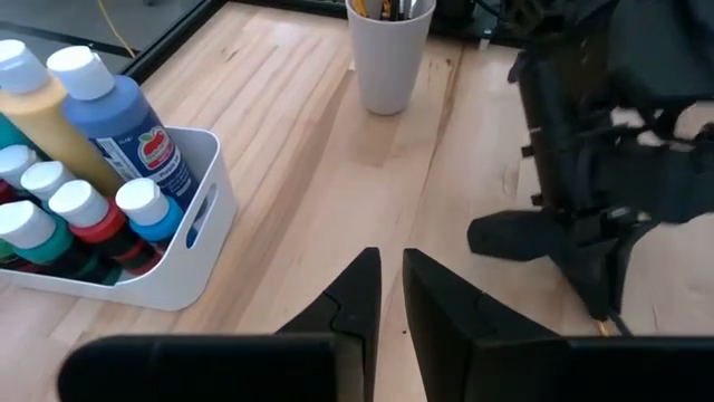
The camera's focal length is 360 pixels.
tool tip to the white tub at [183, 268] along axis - 13.8 cm
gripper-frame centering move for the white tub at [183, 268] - left by 14.2 cm / down by 8.1 cm
